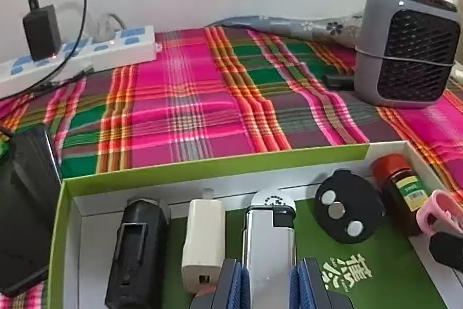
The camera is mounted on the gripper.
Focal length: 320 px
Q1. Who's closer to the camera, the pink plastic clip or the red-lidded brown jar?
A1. the pink plastic clip

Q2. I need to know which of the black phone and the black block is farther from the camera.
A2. the black phone

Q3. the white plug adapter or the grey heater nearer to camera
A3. the white plug adapter

